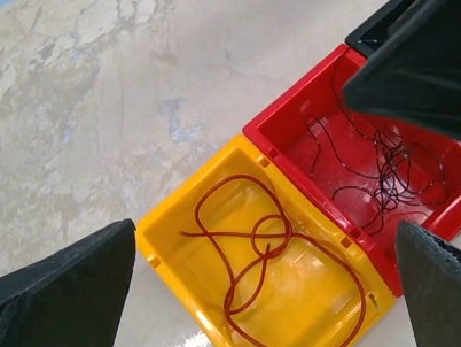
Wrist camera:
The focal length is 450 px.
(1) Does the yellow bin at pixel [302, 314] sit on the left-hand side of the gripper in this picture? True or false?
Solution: false
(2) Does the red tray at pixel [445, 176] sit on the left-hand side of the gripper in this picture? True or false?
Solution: false
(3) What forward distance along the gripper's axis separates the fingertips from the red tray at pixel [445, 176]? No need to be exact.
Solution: About 17 centimeters along the axis.
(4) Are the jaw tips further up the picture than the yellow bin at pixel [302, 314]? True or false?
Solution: True.
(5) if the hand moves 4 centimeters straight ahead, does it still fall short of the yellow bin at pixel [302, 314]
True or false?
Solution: true
